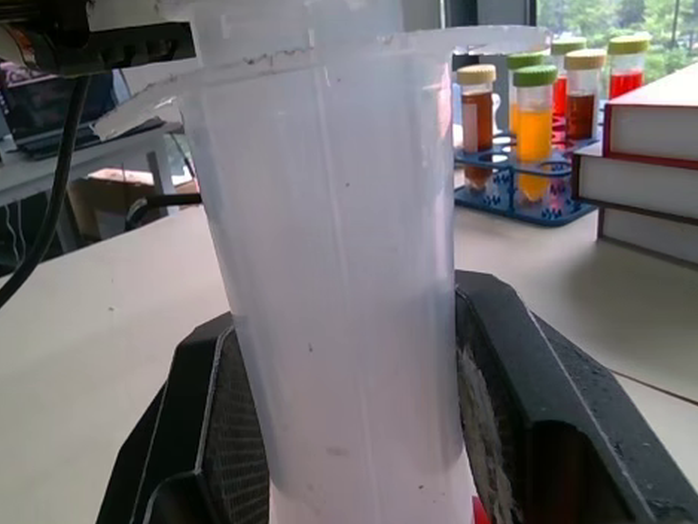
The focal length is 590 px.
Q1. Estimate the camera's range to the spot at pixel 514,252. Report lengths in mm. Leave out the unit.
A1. 465

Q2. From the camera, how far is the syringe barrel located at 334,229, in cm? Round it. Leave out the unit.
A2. 7

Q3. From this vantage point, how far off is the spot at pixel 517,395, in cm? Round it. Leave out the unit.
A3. 6

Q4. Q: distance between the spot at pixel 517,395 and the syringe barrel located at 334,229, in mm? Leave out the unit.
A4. 28

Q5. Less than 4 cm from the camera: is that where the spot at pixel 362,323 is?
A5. Nope.

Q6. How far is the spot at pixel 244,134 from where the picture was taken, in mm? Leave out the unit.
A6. 69

